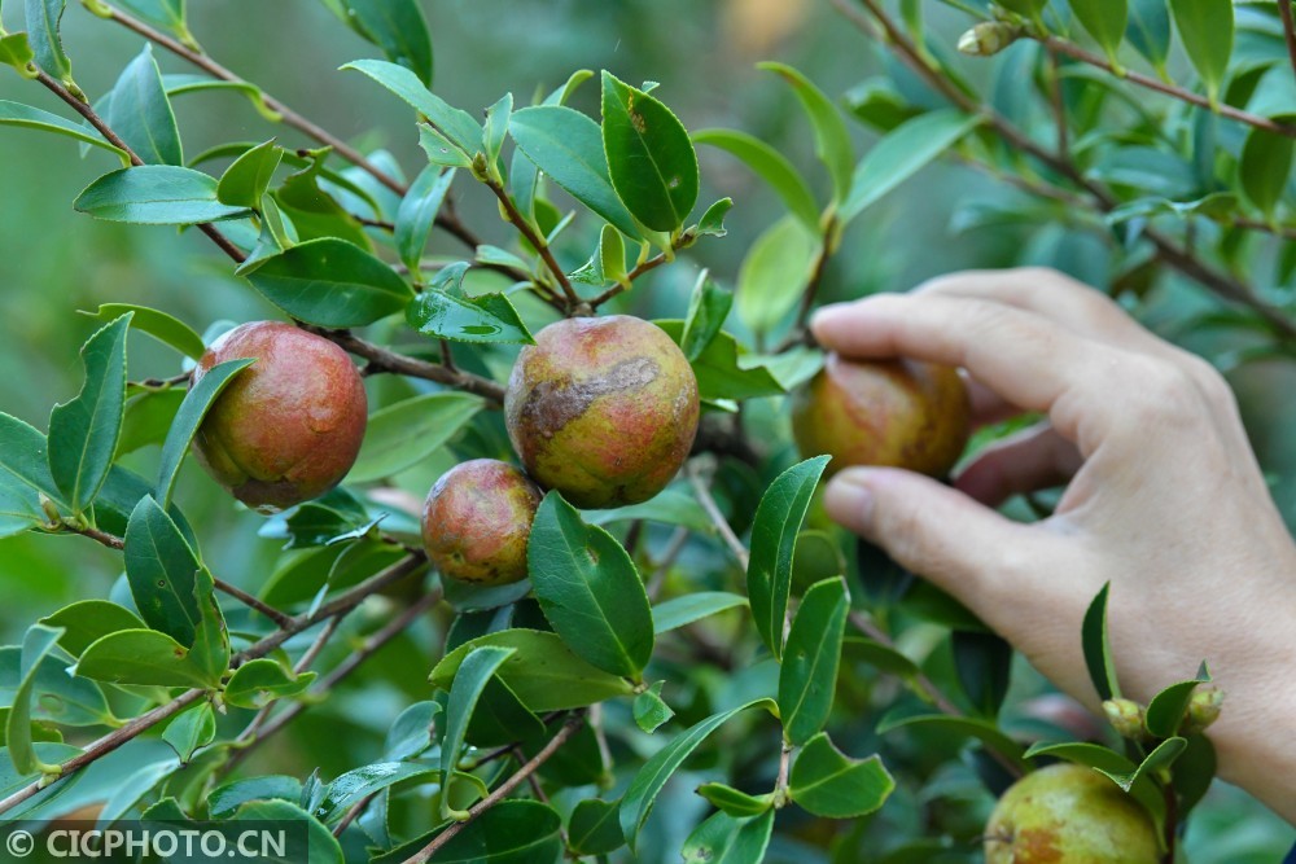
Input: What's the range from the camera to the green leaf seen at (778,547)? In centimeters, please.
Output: 39.3
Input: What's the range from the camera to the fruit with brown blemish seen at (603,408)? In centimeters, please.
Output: 38.7
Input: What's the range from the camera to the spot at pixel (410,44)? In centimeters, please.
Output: 47.8
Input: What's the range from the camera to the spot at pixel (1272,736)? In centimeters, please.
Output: 44.3
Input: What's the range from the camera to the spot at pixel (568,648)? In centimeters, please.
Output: 40.4
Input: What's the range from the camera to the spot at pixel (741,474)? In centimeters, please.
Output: 55.1
